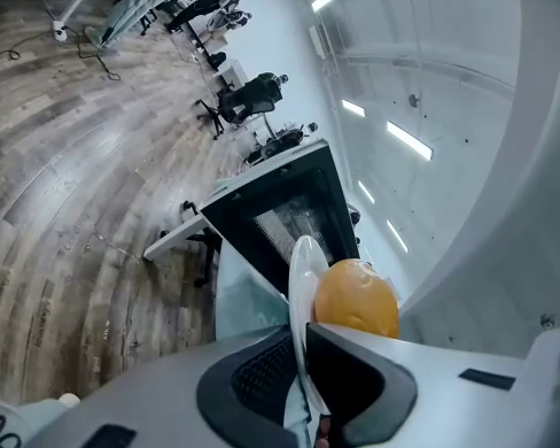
**What's the depth to the surface at [270, 324] in meters? No need to be exact. Tell me briefly.**
Looks like 0.37 metres.

**What's the spatial distance between the surface at [270, 324] and the surface at [271, 174] in meters? No need to be exact. Tell me briefly.**
Estimated: 0.33 metres.

**Is the surface at [200, 98] in excess of 2 metres from the lens?**
Yes.

**Tell me: the surface at [457, 179] or the surface at [271, 174], which is nearer the camera? Tell me briefly.**
That's the surface at [271, 174].

**Estimate depth: the surface at [347, 224]. Use meters. No need to be exact. Tell me briefly.**
That's 0.34 metres.

**Does the surface at [284, 143] sit beyond the 0.5 metres mark from the camera?**
Yes.

**How far from the camera would you say the surface at [164, 147] is in meters? No need to be exact. Tell me briefly.**
1.39 metres or so.

